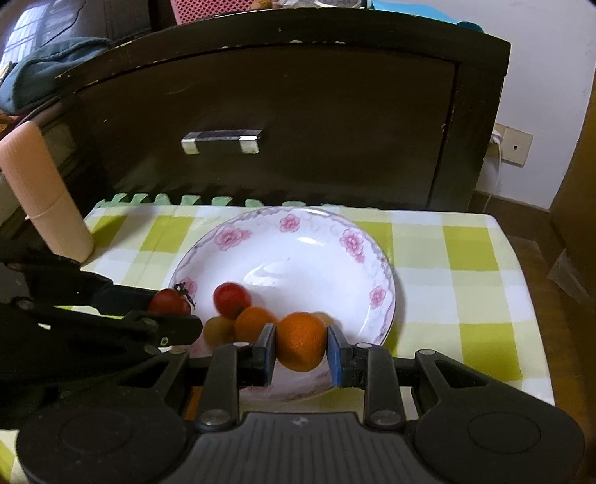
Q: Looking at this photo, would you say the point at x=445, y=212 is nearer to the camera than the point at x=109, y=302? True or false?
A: False.
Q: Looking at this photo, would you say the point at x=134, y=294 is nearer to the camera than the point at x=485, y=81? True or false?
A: True.
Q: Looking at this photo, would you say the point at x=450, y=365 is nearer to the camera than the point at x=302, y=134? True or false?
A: True.
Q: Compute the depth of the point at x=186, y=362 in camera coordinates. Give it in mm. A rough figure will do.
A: Around 85 mm.
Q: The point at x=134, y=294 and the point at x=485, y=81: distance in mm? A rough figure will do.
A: Around 321 mm.
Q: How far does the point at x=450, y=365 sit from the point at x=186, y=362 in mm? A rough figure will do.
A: Around 85 mm.
